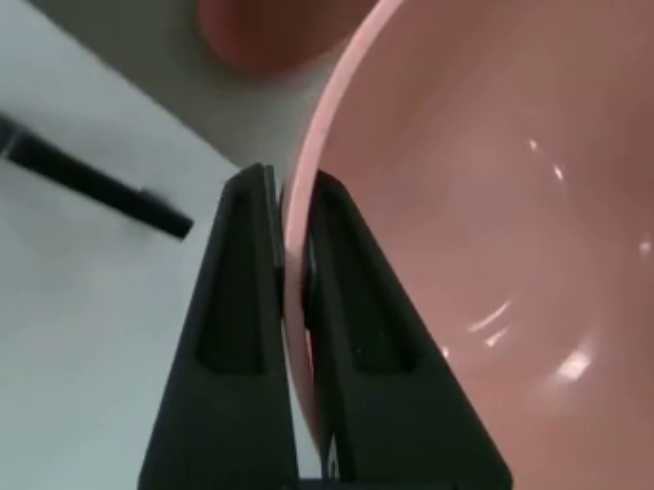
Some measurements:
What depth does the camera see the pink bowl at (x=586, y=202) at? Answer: about 178mm
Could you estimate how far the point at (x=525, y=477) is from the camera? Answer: about 160mm
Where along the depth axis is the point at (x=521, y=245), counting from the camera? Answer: about 179mm
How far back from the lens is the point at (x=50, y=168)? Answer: about 183mm
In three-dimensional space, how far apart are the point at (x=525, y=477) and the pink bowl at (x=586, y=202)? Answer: about 73mm
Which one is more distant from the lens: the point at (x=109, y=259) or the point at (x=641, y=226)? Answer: the point at (x=109, y=259)
